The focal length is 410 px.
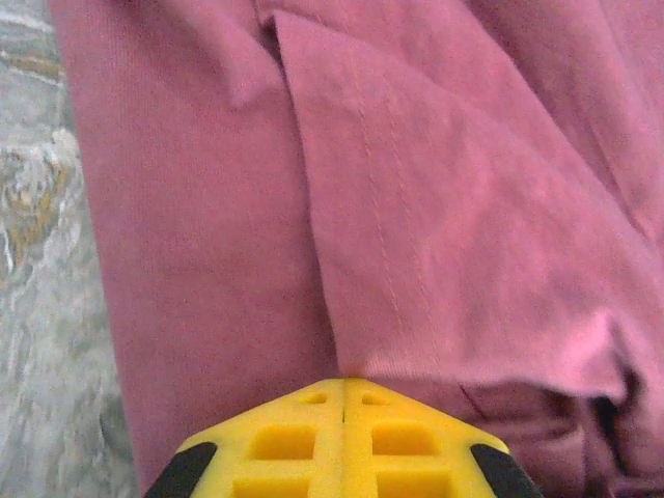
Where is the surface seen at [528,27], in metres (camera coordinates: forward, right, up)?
(0.110, 0.052, 0.061)

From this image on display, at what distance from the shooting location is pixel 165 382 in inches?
3.46

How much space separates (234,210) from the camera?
94 millimetres

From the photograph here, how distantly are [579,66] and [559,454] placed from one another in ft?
0.329

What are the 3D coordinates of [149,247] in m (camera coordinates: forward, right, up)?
(0.091, -0.042, 0.001)

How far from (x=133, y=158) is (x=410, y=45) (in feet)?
0.239

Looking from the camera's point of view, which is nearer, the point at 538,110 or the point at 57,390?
the point at 57,390

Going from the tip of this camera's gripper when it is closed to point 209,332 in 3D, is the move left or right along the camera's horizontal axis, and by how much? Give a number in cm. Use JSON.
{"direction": "left", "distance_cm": 3.0}

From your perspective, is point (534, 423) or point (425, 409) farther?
point (534, 423)

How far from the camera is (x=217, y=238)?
9.3 cm

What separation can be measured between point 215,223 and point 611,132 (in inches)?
4.23

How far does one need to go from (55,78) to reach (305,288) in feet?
0.235

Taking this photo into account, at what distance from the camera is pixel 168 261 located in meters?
0.091

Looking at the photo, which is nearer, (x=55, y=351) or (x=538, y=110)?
(x=55, y=351)

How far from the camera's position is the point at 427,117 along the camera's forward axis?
95 mm

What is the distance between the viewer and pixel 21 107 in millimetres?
85

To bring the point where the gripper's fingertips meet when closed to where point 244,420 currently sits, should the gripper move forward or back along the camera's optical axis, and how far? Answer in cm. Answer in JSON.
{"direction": "back", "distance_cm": 2.2}

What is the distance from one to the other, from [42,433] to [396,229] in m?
0.085

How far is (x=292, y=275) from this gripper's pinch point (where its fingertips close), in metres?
0.031

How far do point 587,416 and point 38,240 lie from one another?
5.26 inches

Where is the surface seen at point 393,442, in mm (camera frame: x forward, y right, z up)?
(72, 10, -34)

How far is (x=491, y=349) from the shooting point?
86 mm

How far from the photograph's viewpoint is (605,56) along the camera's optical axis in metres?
0.108

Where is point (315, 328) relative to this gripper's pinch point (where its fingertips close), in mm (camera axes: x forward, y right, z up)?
(1, -6, 17)

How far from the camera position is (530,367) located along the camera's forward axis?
86mm
